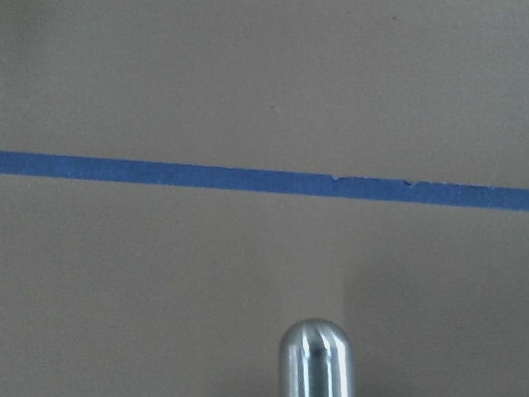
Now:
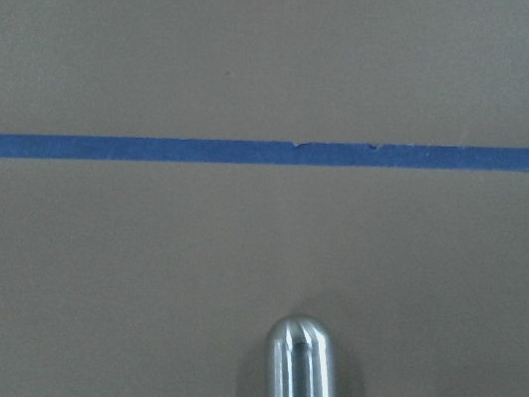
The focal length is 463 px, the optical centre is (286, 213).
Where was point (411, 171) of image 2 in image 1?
[444, 208]
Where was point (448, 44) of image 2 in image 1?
[481, 89]
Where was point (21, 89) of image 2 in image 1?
[77, 113]
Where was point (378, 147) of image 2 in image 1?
[413, 183]
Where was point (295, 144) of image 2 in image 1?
[335, 177]
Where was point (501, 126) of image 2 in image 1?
out of view
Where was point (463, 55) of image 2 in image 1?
[495, 100]
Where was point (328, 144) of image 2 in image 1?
[365, 178]
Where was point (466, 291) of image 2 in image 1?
[492, 325]
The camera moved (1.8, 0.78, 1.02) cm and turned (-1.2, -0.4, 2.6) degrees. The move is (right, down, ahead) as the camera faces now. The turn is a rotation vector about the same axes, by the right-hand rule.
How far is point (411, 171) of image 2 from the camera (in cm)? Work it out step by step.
Match in image 1: (444, 208)
Lens distortion: small
Without the rotation = (444, 208) rotated by (1.2, 0.4, -2.6) degrees = (447, 191)
Parallax in x = 447 - 411 = 36 px
Pixels from centre = 447 - 286 = 161 px
Depth = (focal length · move right - pixels from centre · move ahead) / parallax = (463 · 1.8 - 161 · 1.02) / 36 = (833.4 - 164.22) / 36 = 669.18 / 36 = 18.6 cm
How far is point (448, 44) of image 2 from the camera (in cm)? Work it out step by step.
Match in image 1: (481, 89)
Lens distortion: small
Without the rotation = (481, 89) rotated by (1.2, 0.4, -2.6) degrees = (480, 69)
Parallax in x = 480 - 448 = 32 px
Pixels from centre = 480 - 286 = 194 px
Depth = (focal length · move right - pixels from centre · move ahead) / parallax = (463 · 1.8 - 194 · 1.02) / 32 = (833.4 - 197.88) / 32 = 635.52 / 32 = 19.9 cm
